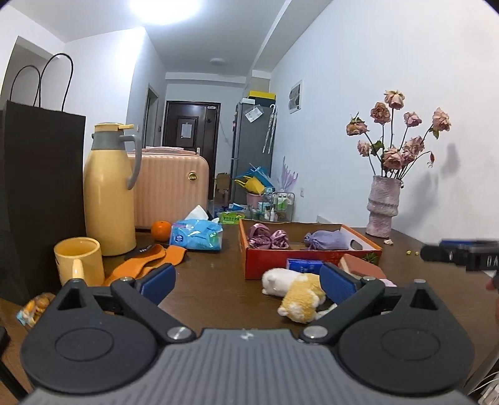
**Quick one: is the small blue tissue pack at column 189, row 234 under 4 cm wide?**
No

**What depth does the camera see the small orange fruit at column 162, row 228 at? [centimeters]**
59.7 cm

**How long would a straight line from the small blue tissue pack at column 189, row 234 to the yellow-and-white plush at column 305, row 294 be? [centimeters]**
34.0 cm

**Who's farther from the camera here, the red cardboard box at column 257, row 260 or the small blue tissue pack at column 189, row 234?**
The small blue tissue pack

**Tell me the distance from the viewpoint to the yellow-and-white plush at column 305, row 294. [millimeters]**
331 mm

